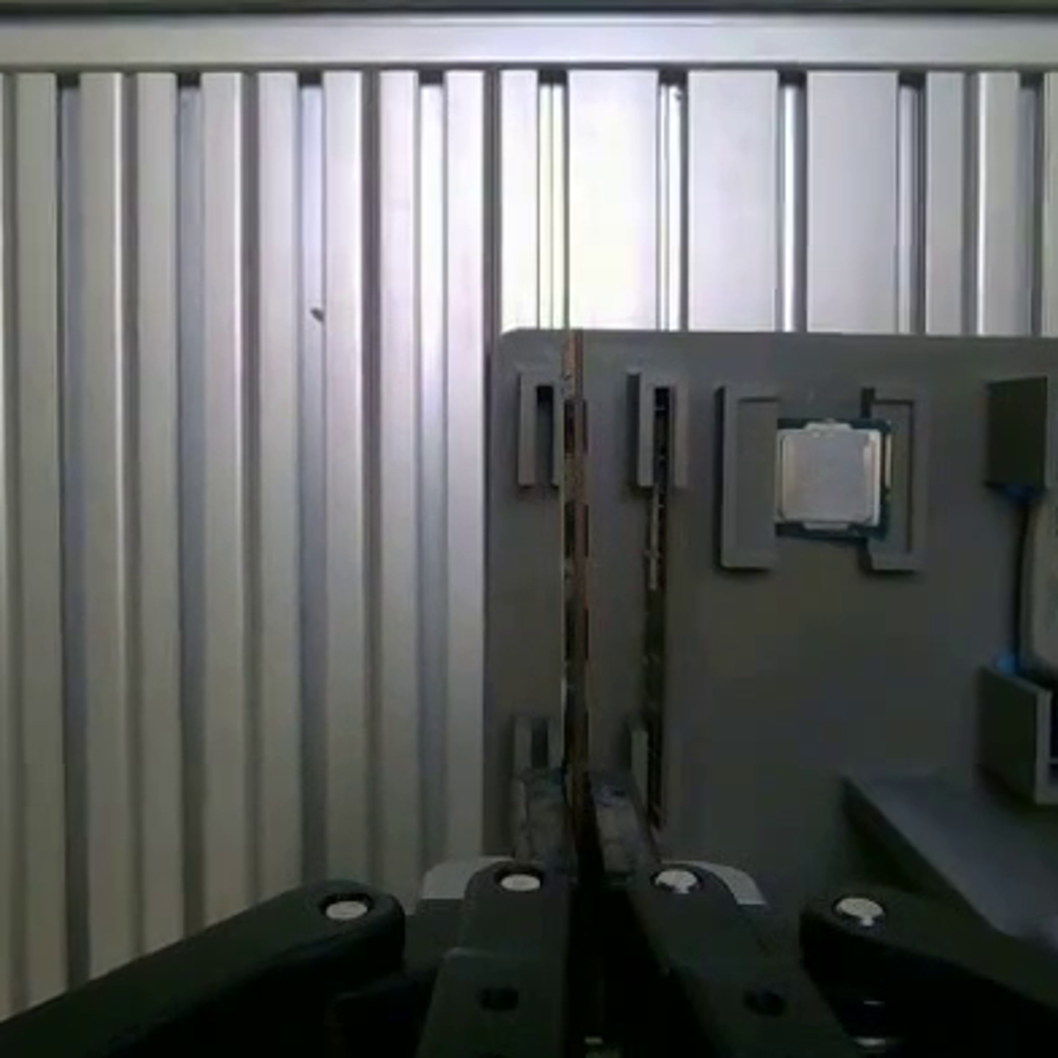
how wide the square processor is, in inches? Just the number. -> 1.4
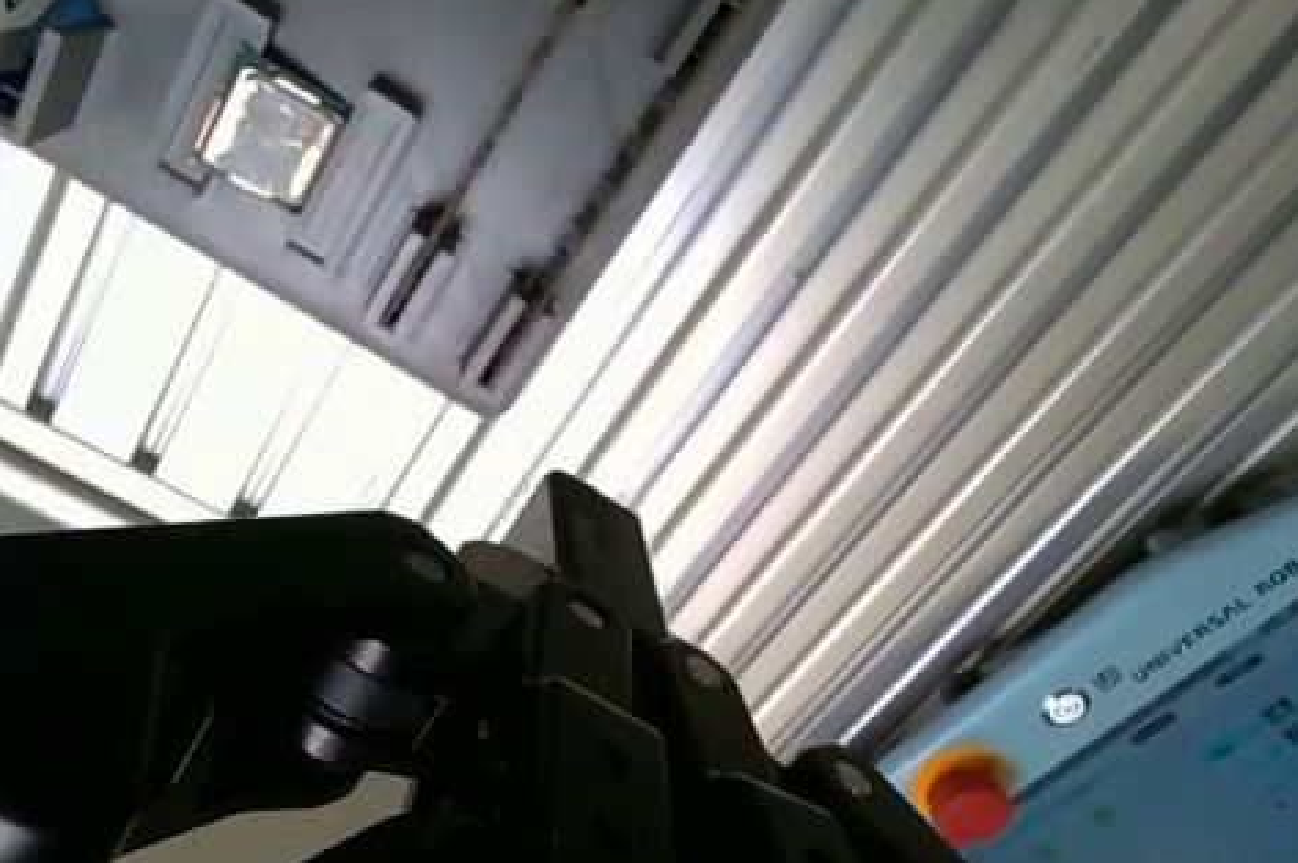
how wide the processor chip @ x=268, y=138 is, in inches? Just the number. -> 1.3
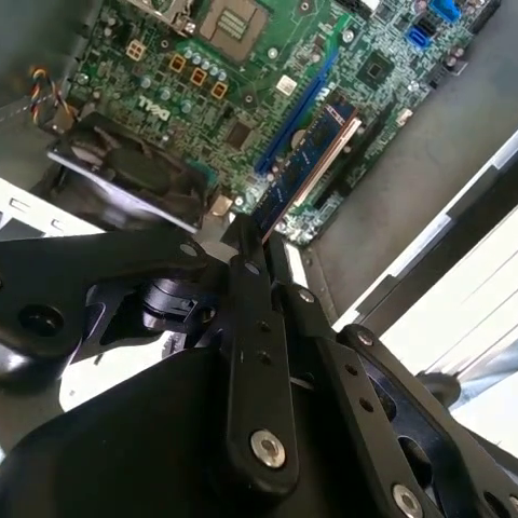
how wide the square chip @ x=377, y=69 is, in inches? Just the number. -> 0.8
